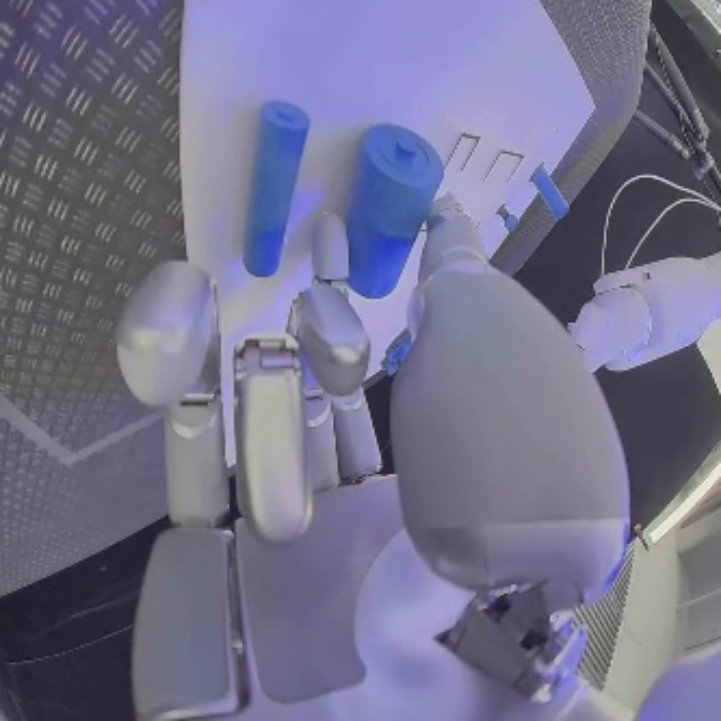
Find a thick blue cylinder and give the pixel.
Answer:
[395, 208]

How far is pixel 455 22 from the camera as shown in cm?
7.4

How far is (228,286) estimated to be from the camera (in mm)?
115

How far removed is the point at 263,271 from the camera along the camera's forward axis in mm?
98

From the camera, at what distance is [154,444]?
18.9cm

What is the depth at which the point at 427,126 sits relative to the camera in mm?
110

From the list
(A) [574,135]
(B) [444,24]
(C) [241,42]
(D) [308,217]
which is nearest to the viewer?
(C) [241,42]

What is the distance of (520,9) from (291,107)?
0.377ft

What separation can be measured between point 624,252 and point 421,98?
815 mm

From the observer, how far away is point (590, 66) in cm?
14.5

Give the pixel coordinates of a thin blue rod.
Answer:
[273, 185]

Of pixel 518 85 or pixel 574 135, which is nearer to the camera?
pixel 518 85

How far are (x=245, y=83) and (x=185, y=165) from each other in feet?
0.08

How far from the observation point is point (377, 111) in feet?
0.30

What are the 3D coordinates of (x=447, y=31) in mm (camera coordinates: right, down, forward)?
(30, -96, 75)

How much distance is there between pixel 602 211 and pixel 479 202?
688mm

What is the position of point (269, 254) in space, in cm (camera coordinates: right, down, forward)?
(-3.1, -2.8, 9.3)

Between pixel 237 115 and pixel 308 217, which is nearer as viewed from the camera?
pixel 237 115

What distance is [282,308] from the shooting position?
150 millimetres
